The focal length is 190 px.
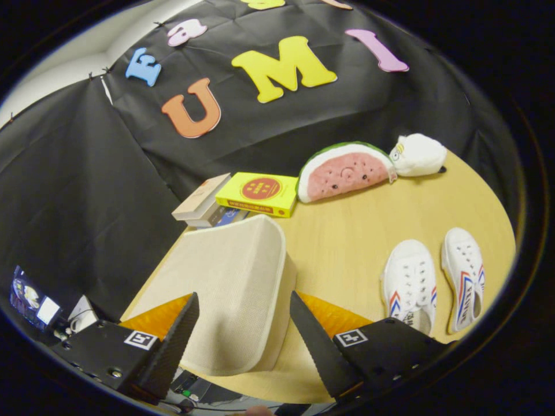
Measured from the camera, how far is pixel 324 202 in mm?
559

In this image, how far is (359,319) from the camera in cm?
9.1

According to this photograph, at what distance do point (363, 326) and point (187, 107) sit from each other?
1.03 meters

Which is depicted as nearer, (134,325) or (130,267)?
(134,325)

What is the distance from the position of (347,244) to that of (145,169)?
110.3 centimetres

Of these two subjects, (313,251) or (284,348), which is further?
(313,251)

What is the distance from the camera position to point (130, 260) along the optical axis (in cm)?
75.1

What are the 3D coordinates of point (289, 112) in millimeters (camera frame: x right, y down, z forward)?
(64, -447, 674)

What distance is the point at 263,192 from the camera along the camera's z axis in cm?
58.7

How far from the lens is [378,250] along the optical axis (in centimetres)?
32.7

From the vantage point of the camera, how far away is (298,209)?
1.904 feet

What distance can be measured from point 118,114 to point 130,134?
21.2 centimetres

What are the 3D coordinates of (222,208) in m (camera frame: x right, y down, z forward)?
(-0.191, 0.003, 0.635)

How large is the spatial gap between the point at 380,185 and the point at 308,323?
535mm

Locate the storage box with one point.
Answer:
(226, 289)

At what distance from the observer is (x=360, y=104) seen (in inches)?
22.73

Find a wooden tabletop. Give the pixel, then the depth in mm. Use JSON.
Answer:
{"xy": [353, 237], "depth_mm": 391}

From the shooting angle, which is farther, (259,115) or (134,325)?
(259,115)

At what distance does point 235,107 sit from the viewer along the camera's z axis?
697mm
